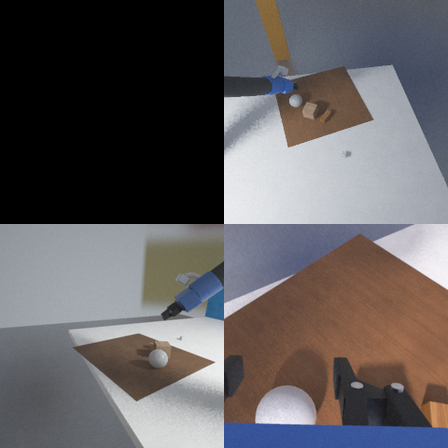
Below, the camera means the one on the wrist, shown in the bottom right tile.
Input: Would the block remain out ahead of the end effector after it moves 160 mm forward?
A) Yes
B) No
Output: B)
Input: Along the direction of approach, how far does the ball lie ahead of the tips?
A) 79 mm
B) 47 mm
Output: A)
Input: Side of the block with respect to the end effector: left or right?
A) left
B) right
Output: B)
Input: pointing at the ball: required horizontal and vertical move
A) left 16 mm and down 84 mm
B) left 16 mm and up 84 mm
Output: A)
